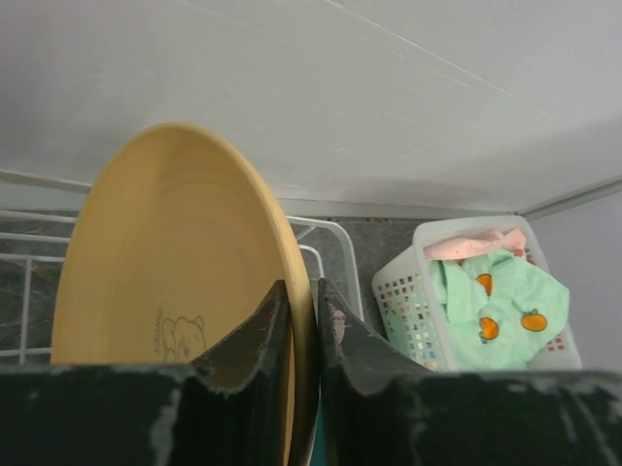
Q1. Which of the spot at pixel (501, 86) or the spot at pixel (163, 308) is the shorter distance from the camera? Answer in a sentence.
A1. In the comparison between the spot at pixel (501, 86) and the spot at pixel (163, 308), the closer to the camera is the spot at pixel (163, 308).

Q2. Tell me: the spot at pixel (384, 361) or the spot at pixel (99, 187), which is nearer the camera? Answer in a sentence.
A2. In the depth comparison of the spot at pixel (384, 361) and the spot at pixel (99, 187), the closer one is the spot at pixel (384, 361).

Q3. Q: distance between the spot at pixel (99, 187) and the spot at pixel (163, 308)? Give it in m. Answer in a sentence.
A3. Taking depth into account, the spot at pixel (99, 187) and the spot at pixel (163, 308) are 0.067 m apart.

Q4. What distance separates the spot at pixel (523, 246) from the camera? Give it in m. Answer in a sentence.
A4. The estimated depth of the spot at pixel (523, 246) from the camera is 0.660 m.

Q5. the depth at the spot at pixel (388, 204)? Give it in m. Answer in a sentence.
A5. The estimated depth of the spot at pixel (388, 204) from the camera is 0.629 m.

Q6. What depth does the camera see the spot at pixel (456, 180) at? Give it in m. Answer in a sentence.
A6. Along the camera's viewing axis, the spot at pixel (456, 180) is 0.599 m out.

